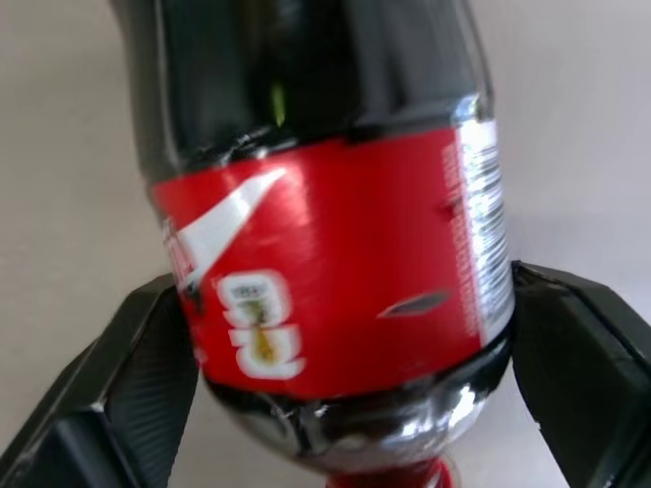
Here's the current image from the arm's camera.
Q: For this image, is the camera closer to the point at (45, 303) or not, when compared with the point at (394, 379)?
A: no
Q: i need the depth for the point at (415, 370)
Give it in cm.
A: around 6.1 centimetres
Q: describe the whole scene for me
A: A dark bottle with a red label sits between two black gripper fingers, with its red cap toward the bottom of the image. The label has white graphics on the left and a barcode on the right. The background is a plain greyish surface, and the image is a bit blurry.
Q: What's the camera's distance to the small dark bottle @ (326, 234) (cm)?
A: around 5.9 centimetres
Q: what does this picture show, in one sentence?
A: A close-up of a dark, red-labelled bottle between the black fingers of a gripper, over a plain light grey surface.
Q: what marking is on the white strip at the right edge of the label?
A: A barcode of dark lines
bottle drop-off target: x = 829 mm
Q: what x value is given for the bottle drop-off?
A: The bottle drop-off x is 829 mm.
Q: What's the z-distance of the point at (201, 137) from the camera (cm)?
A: around 5.7 centimetres
